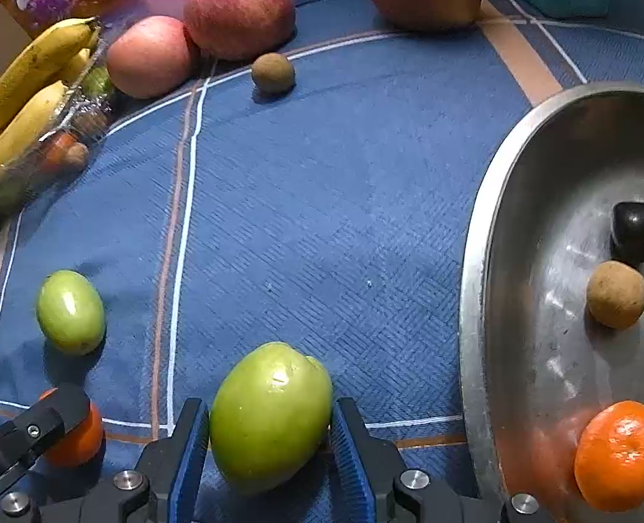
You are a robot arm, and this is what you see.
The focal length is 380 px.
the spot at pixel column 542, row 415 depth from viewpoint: 11 cm
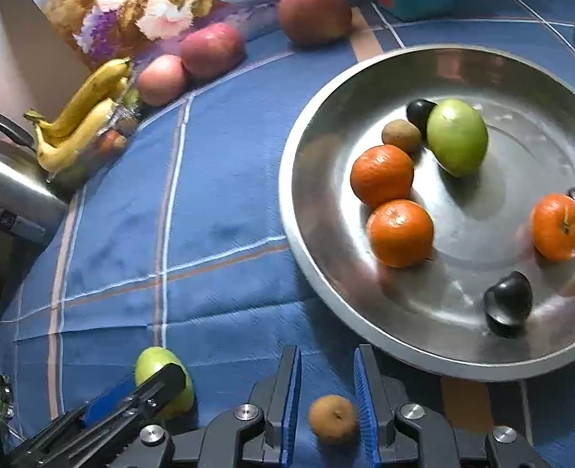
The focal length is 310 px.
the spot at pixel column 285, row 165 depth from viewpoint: 19 cm
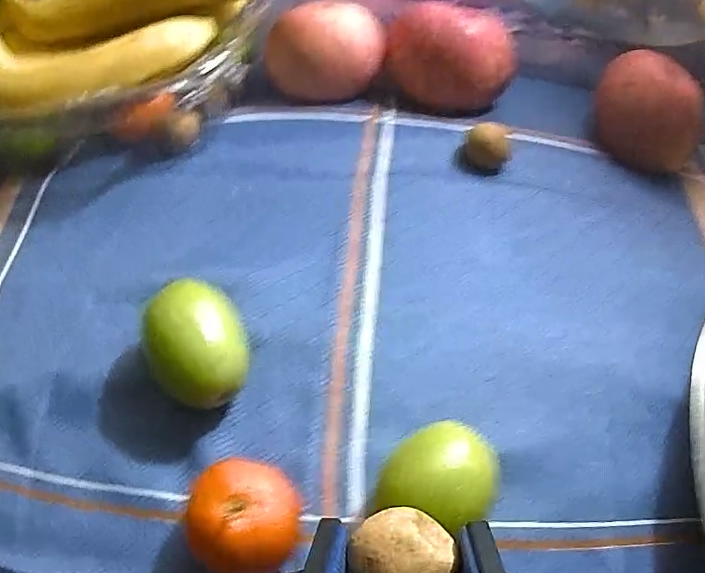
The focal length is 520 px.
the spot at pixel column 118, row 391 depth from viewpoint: 19 cm
